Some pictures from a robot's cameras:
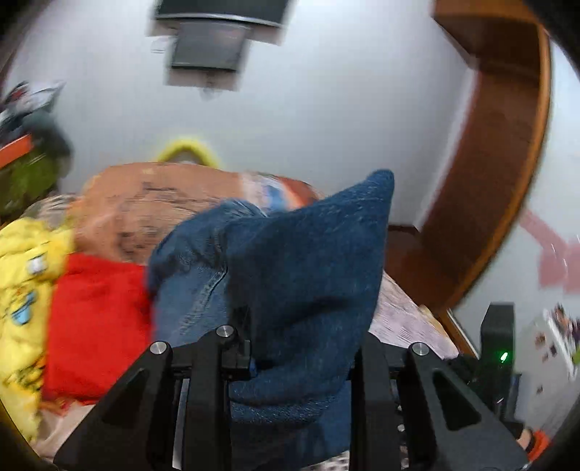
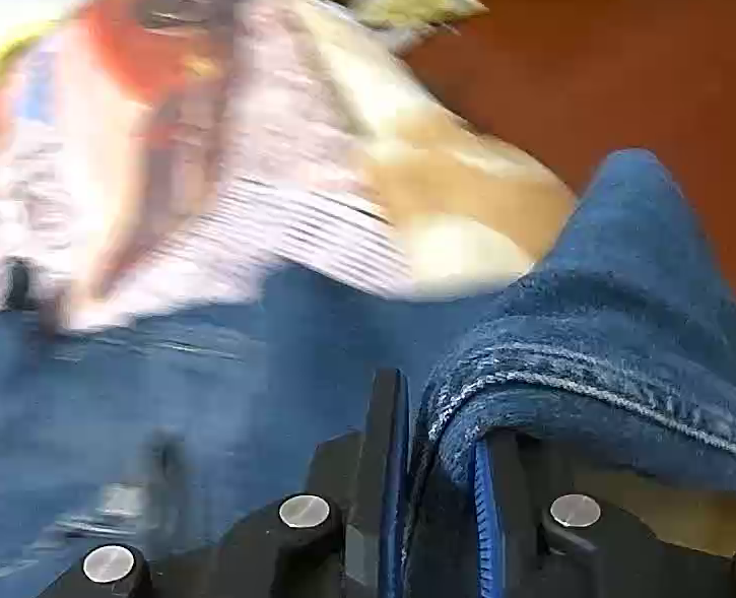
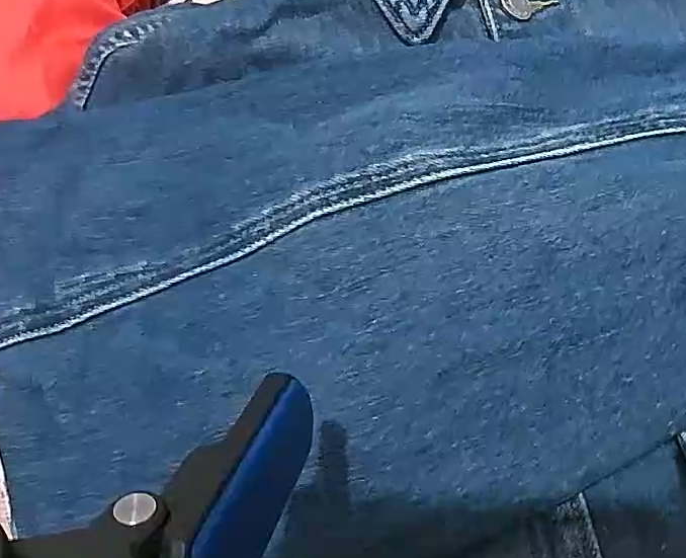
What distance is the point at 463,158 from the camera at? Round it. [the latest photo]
19 cm
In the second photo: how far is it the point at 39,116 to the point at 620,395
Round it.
63 cm
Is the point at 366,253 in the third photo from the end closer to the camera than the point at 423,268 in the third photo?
yes
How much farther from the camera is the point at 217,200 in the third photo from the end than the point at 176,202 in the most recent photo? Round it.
32 cm
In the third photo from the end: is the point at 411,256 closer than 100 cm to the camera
no
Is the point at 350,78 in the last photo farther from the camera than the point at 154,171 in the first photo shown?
no
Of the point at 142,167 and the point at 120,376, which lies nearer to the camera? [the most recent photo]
the point at 120,376
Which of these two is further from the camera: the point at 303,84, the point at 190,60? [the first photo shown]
the point at 303,84
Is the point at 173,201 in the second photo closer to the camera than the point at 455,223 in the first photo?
yes
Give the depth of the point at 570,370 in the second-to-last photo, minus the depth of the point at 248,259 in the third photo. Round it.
-9 cm
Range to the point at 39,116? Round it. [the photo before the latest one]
56 cm
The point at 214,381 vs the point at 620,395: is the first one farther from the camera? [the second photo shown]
yes
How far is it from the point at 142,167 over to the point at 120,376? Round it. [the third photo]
8 cm
